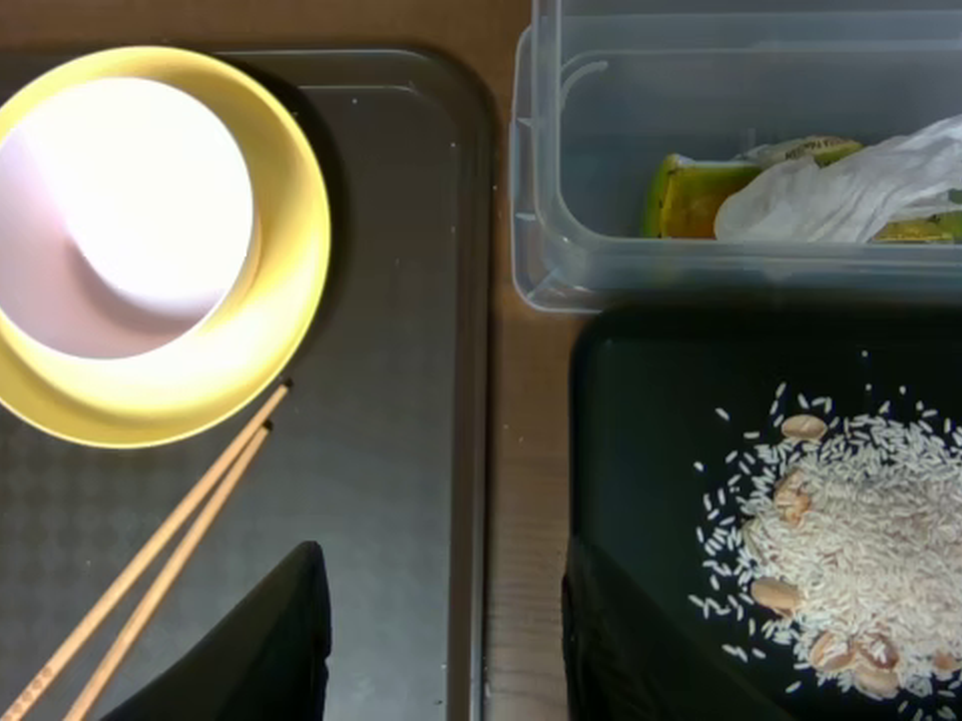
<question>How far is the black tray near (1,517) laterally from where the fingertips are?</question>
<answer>Left: 0.208 meters</answer>
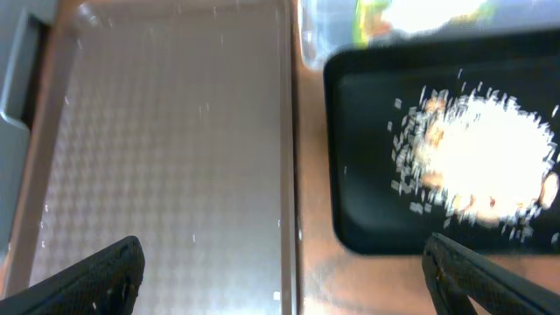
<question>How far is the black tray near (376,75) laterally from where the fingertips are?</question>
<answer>Right: 0.101 meters</answer>
